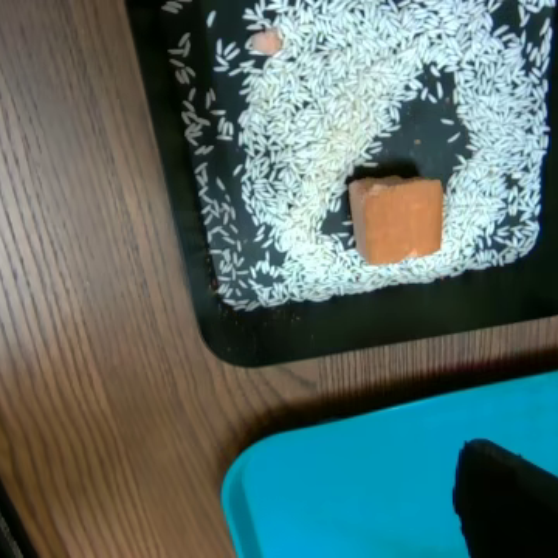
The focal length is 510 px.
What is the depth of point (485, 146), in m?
0.235
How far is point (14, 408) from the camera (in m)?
0.290
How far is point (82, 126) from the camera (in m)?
0.227
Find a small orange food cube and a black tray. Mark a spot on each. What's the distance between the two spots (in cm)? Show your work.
Small orange food cube: at (397, 206), depth ≈ 22.3 cm
Black tray: at (532, 289), depth ≈ 26.3 cm
Offset across the image ≈ 9.3 cm
Depth offset = 26.3 - 22.3 = 4.0 cm
Straight-line distance = sqrt(offset across the image^2 + depth offset^2) = sqrt(9.3^2 + 4.0^2) = 10.1 cm
